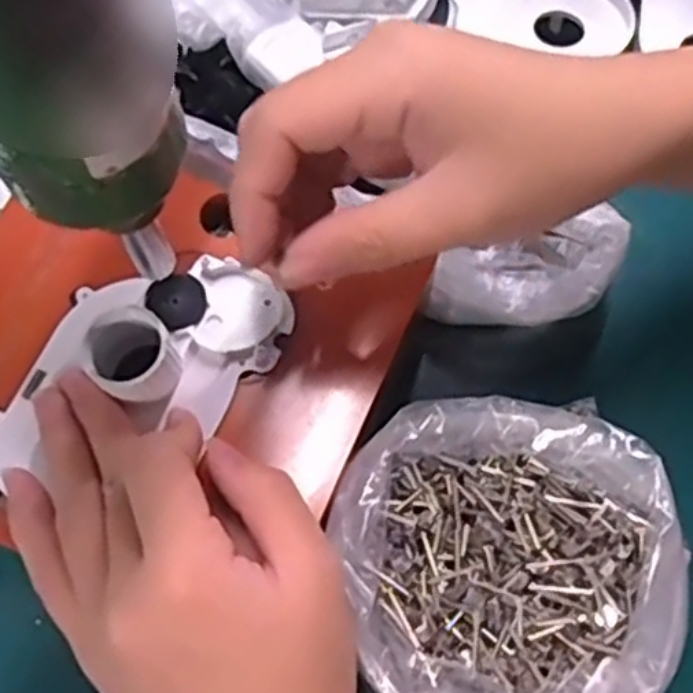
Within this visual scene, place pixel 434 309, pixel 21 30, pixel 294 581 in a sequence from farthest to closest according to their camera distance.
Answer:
1. pixel 434 309
2. pixel 294 581
3. pixel 21 30

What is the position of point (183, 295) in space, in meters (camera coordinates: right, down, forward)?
(-0.055, -0.017, 0.294)

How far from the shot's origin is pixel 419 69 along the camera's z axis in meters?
0.216

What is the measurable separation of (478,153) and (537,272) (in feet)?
0.433

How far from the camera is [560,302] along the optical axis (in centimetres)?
34.6

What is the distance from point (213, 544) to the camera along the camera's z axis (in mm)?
238

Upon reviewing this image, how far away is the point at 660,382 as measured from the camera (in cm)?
36.7

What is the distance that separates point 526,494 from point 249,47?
0.224m

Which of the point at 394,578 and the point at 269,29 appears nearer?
the point at 394,578

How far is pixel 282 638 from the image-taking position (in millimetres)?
236

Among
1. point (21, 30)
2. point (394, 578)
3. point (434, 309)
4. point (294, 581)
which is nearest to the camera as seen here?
point (21, 30)

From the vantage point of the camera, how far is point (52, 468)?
271mm

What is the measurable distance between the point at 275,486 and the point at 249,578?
1.27 inches

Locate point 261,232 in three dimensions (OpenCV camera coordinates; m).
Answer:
(-0.023, -0.031, 0.236)

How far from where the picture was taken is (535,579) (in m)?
0.266

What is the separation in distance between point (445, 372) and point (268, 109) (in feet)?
0.560

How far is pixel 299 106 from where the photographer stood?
0.218m

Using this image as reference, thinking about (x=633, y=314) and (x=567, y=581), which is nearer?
(x=567, y=581)

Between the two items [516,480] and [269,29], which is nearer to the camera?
[516,480]

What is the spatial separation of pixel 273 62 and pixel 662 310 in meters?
0.200

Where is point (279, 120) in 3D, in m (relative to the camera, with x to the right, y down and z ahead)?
(-0.017, -0.058, 0.220)

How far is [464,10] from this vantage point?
1.342 ft
